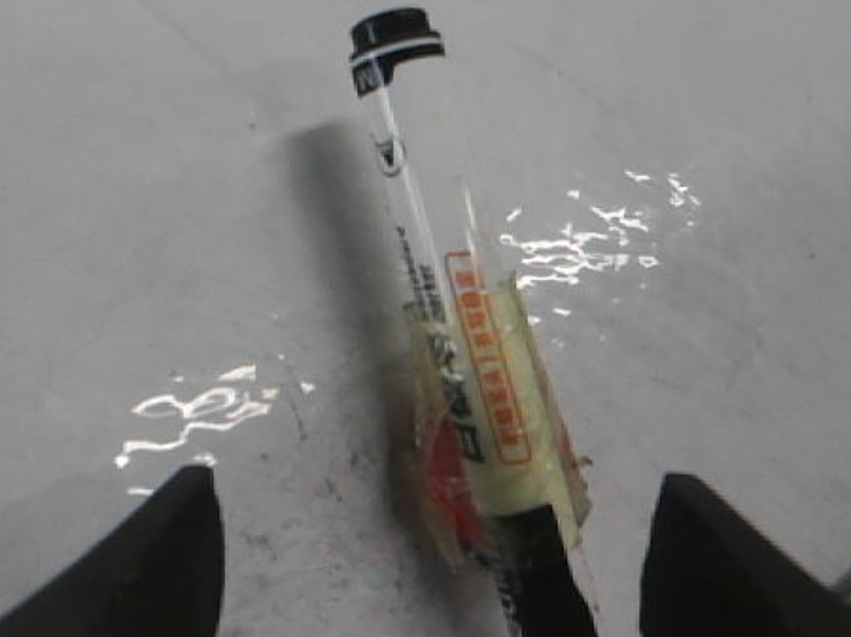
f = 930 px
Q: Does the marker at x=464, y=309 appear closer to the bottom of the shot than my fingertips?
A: no
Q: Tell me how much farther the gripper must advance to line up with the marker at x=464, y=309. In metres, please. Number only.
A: 0.032
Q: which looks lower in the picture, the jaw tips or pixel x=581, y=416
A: the jaw tips
